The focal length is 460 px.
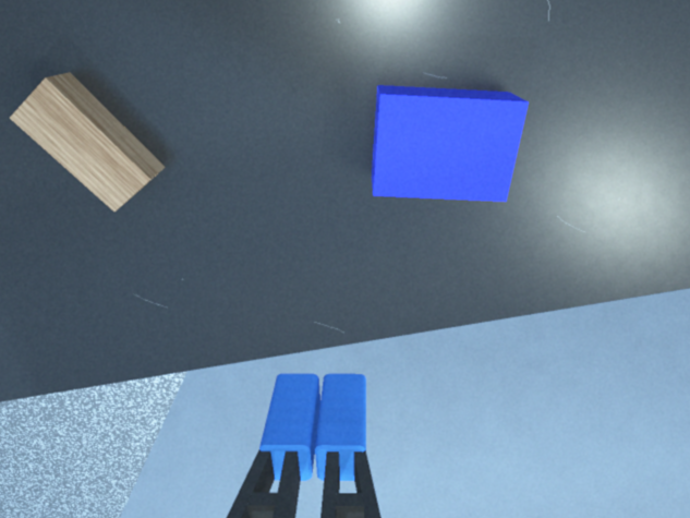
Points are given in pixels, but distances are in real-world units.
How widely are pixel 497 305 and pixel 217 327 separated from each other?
0.700 feet

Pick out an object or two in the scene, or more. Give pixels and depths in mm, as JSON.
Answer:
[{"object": "block", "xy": [445, 142], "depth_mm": 248}]

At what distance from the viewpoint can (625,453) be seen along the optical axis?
47.7 centimetres

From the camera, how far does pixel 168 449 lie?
0.629 meters

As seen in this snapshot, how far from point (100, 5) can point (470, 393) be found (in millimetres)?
554

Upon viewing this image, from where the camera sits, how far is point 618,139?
277 mm

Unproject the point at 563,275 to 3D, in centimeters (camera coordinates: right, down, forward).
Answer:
(15.7, 1.2, 32.4)

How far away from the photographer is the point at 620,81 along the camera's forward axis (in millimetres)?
262

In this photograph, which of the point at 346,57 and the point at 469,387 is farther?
the point at 469,387

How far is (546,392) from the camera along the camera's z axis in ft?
1.873

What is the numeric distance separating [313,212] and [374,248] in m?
0.049

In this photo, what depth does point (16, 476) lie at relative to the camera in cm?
166.4

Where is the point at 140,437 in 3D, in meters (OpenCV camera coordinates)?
(-0.698, 0.610, 1.559)

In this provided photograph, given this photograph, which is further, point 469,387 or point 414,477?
point 469,387

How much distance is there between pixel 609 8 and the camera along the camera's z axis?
0.803 ft

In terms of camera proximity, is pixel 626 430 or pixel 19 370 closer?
pixel 19 370

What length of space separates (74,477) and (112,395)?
47.4 cm

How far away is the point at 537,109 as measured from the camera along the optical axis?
270 mm
